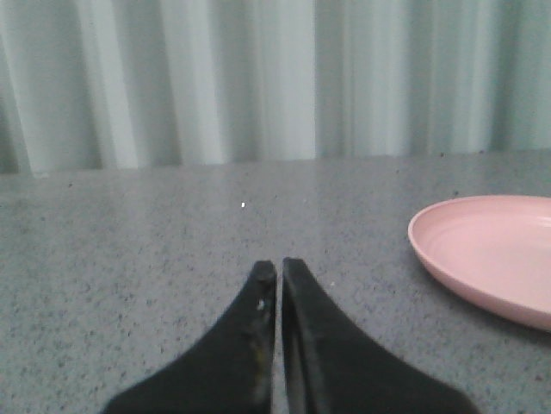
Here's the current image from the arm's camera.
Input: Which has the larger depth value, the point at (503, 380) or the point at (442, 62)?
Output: the point at (442, 62)
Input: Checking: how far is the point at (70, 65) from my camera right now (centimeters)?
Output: 65.9 cm
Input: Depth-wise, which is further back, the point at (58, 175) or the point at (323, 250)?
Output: the point at (58, 175)
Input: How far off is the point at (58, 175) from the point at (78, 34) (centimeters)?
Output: 22.0 cm
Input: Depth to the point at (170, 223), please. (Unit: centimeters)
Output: 46.2 cm
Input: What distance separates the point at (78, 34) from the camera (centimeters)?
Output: 64.1 cm
